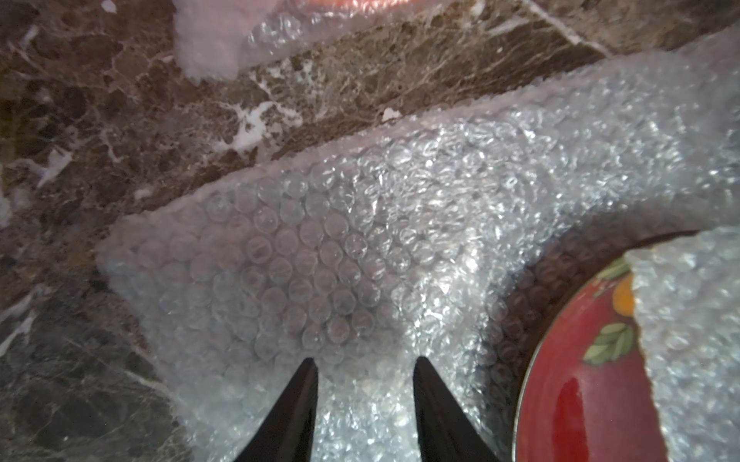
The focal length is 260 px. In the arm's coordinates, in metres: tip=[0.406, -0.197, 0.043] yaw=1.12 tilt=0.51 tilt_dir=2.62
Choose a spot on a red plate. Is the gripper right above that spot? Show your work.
Red plate: pixel (580, 380)
Going straight down, the gripper lands at: (362, 339)
Offset right in the picture ≈ 0.100 m
Offset up in the picture ≈ -0.017 m
Picture right, in the arm's axes = (cos(yaw), sin(yaw)) = (cos(1.12), sin(1.12)) = (0.436, 0.900)
Picture up, in the arm's axes = (-sin(yaw), cos(yaw)) = (-0.900, 0.436)
Move = offset right × picture right + offset up × picture up = 0.100 × (0.436, 0.900) + (-0.017) × (-0.900, 0.436) = (0.059, 0.083) m
Goal = tip + move = (0.406, -0.197) + (0.059, 0.083) = (0.465, -0.114) m
Length of the move = √(0.059² + 0.083²) = 0.102 m
Lined up (within 0.02 m)? 0.102 ≥ 0.02, so no
